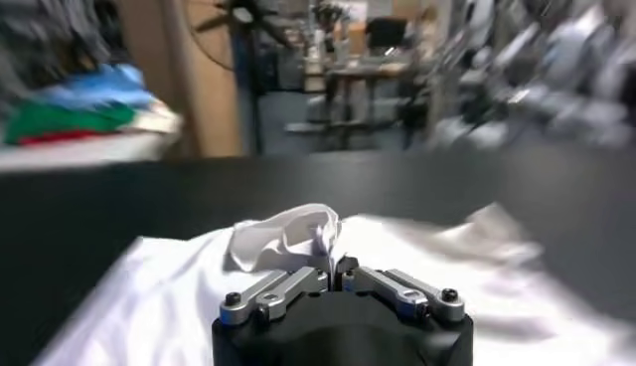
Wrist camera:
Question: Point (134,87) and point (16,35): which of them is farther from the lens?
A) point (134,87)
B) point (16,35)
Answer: B) point (16,35)

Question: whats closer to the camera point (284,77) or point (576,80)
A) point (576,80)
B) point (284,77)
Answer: A) point (576,80)

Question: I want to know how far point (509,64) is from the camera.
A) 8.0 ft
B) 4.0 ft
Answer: A) 8.0 ft

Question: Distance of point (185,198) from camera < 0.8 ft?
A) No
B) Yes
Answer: A) No

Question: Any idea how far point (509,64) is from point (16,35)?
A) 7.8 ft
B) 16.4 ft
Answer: B) 16.4 ft

